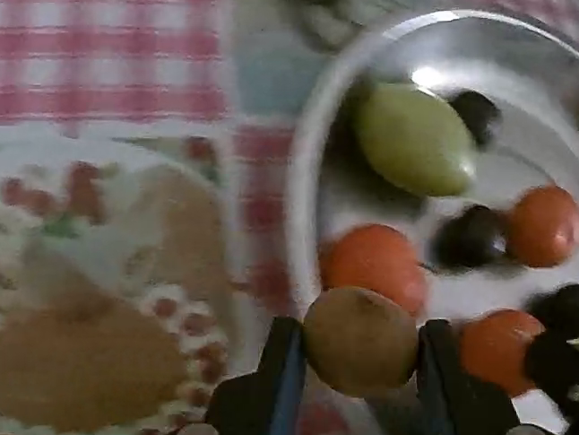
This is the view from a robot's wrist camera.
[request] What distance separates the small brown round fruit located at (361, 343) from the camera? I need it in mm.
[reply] 107 mm
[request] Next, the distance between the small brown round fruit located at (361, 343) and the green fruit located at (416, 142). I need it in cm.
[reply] 11.4 cm
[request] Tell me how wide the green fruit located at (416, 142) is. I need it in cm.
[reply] 5.3 cm
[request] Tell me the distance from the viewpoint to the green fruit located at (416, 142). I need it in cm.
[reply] 20.8 cm
